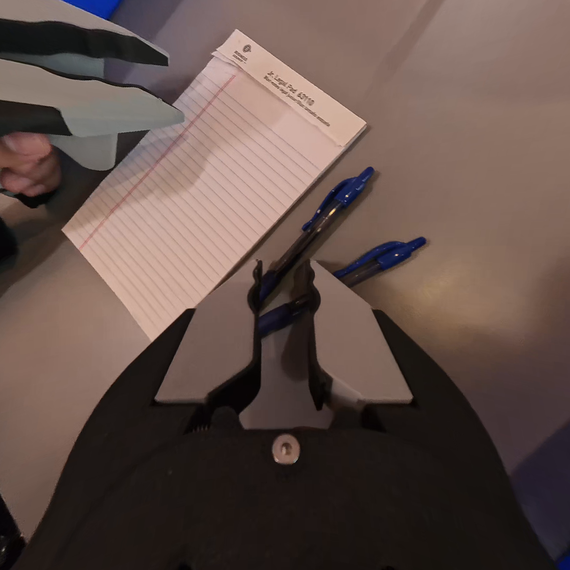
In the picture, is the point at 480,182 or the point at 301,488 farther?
the point at 480,182

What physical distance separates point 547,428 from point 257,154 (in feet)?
0.758

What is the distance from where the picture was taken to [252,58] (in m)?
0.177

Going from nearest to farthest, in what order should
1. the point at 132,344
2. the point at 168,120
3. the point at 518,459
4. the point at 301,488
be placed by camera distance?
the point at 301,488 < the point at 518,459 < the point at 168,120 < the point at 132,344

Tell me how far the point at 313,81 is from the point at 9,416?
347mm

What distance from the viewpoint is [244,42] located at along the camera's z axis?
0.592 feet

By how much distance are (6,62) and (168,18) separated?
145 mm

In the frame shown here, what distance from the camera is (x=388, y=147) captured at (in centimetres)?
15.2

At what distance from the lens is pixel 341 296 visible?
0.336ft

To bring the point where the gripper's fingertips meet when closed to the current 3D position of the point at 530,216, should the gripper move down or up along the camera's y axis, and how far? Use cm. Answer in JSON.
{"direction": "up", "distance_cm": 2.4}

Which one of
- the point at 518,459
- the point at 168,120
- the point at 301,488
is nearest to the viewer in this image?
the point at 301,488

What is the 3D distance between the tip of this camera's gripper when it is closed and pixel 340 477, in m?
0.119

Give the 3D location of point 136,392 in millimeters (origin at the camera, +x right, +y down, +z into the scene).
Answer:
(-40, 29, 64)

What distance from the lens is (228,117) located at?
17.7cm

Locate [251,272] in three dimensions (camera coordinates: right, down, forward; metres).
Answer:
(-0.016, -0.006, 0.118)

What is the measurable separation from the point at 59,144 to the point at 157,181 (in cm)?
5.5

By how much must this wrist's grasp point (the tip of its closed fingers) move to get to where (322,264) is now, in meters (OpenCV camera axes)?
(0.025, 0.001, 0.001)

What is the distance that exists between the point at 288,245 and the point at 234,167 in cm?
7.1

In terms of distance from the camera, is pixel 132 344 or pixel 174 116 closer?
pixel 174 116

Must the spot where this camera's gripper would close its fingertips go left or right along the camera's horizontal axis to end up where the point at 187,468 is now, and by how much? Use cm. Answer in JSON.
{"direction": "left", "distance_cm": 1.9}

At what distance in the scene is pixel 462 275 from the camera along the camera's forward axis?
0.137m

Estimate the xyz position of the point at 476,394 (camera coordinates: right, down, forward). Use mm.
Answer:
(104, 59, 130)

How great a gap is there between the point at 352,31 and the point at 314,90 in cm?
4.7

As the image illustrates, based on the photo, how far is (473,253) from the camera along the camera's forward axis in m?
0.137

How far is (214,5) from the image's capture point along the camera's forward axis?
0.621 feet

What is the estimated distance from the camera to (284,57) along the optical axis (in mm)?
173

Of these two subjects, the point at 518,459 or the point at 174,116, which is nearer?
the point at 518,459
